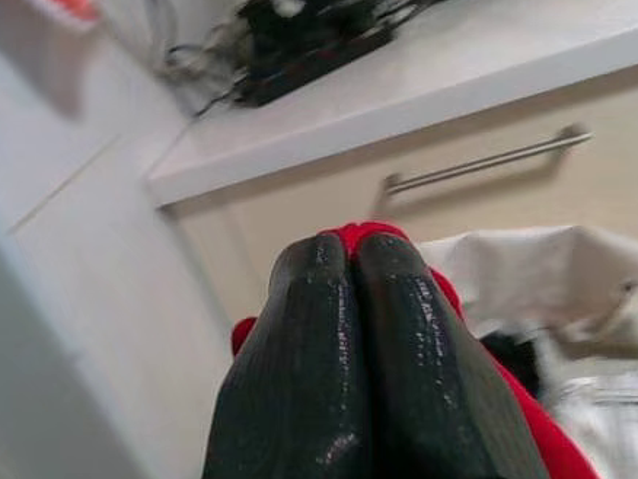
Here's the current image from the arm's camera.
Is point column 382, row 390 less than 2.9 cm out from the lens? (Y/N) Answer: N
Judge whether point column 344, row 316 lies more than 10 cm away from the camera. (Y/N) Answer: N
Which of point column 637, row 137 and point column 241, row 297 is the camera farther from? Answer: Point column 241, row 297 is further.
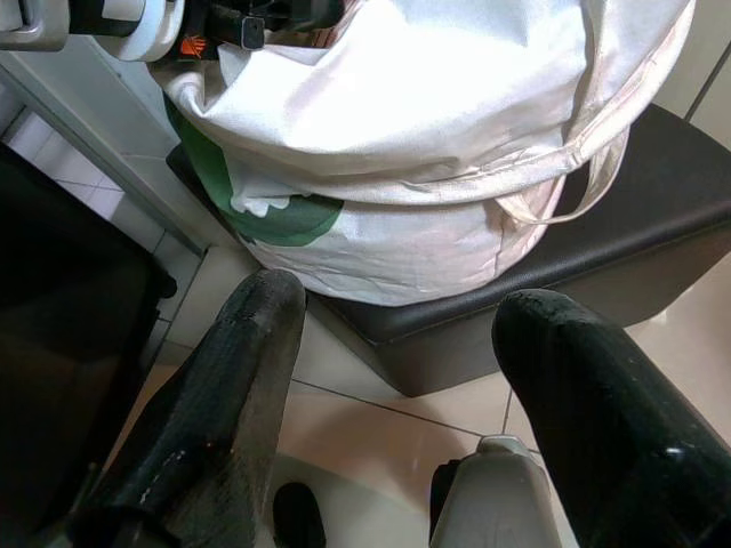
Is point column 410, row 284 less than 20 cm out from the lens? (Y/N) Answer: N
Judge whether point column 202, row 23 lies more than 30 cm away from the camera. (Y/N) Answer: N
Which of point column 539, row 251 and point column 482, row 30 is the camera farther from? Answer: Point column 539, row 251 is further.
